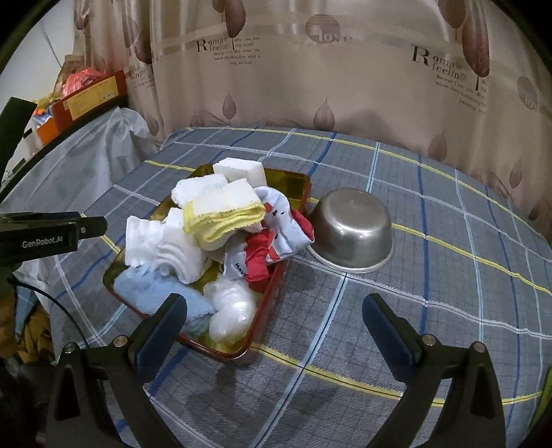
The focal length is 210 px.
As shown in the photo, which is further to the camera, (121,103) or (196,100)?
(121,103)

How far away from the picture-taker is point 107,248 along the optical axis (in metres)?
0.26

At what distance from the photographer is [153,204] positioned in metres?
0.33

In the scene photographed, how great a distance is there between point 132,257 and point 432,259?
0.37 m

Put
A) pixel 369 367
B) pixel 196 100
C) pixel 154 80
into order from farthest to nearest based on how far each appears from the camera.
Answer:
1. pixel 196 100
2. pixel 154 80
3. pixel 369 367

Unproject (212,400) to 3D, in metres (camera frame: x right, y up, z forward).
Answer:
(-0.055, -0.147, 0.138)

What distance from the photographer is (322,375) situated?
15.2 centimetres

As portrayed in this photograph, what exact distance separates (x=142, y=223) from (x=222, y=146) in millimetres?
318

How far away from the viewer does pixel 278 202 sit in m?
0.21

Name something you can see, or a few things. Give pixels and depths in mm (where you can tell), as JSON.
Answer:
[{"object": "white sponge block", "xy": [241, 171], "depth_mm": 239}, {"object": "blue towel", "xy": [151, 289], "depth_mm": 179}, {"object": "yellow-edged folded cloth", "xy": [224, 214], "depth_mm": 175}, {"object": "upturned steel bowl", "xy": [351, 231], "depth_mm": 218}, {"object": "red-rimmed gold tray", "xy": [296, 182], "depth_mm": 285}, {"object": "clear plastic bag", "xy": [231, 307]}]

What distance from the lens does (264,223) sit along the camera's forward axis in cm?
20.9

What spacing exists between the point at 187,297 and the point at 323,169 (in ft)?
1.02

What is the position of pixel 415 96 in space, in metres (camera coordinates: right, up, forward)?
(0.297, 0.291, 0.306)

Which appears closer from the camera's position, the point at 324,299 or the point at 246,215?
the point at 246,215

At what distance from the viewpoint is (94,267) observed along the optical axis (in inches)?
9.25

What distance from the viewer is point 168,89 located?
1.540ft

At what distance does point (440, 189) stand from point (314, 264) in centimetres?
32.8

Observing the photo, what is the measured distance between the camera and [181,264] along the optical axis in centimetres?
17.8
